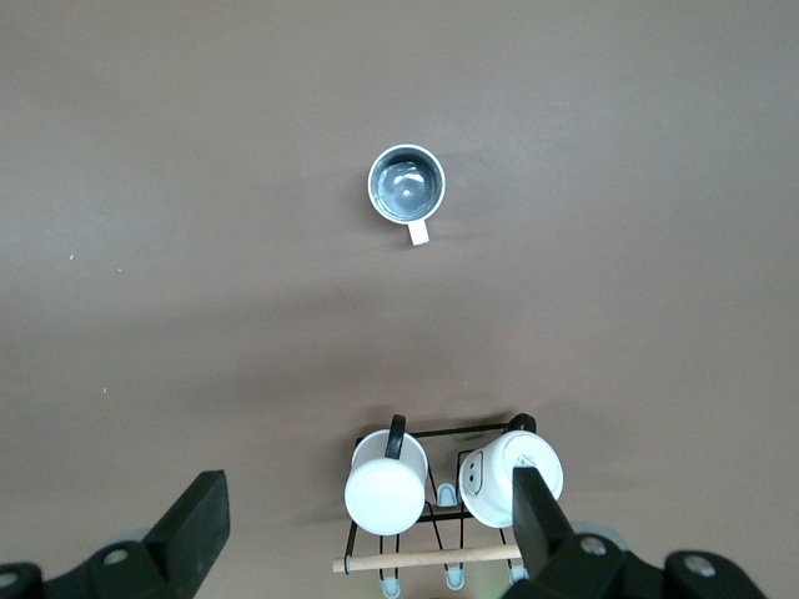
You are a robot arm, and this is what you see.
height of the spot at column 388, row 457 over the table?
~12 centimeters
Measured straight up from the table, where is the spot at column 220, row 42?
~0 centimeters
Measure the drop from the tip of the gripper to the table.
~46 centimeters
